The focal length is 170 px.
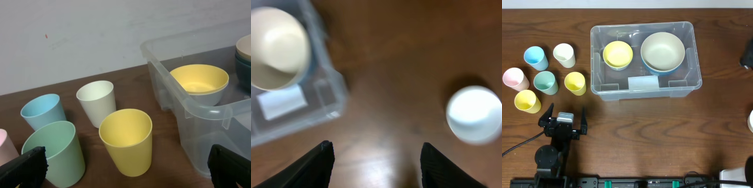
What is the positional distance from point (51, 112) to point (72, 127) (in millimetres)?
77

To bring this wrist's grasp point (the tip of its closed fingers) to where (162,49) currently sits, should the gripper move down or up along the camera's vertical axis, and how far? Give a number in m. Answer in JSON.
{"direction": "up", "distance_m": 0.135}

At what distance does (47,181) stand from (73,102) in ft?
0.77

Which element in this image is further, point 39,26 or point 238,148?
point 39,26

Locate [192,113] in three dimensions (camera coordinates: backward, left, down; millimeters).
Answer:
(-167, -66, 19)

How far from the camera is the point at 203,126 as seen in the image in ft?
0.59

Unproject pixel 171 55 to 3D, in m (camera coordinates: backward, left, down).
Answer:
(-0.395, -0.106, -0.090)

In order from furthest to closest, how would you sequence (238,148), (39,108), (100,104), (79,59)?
(79,59) > (39,108) > (100,104) > (238,148)

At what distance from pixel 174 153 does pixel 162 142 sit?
30 mm

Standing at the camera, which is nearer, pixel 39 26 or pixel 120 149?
pixel 120 149

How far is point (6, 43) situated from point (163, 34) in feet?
1.66

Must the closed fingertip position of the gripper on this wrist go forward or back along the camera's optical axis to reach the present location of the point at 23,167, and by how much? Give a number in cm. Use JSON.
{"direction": "back", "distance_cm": 2.1}

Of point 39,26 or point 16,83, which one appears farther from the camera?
point 16,83

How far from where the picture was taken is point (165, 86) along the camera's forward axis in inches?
8.97

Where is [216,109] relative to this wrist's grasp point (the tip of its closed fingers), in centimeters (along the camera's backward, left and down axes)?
(-6.3, -8.7, -2.0)

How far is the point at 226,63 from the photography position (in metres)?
0.42

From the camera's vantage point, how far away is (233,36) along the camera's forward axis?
38.8 cm

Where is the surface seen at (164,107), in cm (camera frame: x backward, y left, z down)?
(-37.7, -8.6, 3.1)

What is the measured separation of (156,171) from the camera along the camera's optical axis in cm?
25.7

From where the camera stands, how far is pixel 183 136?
25.8 centimetres

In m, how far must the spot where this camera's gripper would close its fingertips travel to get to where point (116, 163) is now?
0.17

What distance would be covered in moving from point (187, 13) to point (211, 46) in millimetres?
195

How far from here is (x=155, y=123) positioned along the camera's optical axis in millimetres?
348

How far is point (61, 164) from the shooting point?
0.746 feet

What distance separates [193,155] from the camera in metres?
0.23

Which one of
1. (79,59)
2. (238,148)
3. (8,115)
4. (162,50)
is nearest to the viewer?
(238,148)

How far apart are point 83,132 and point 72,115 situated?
8.2 cm
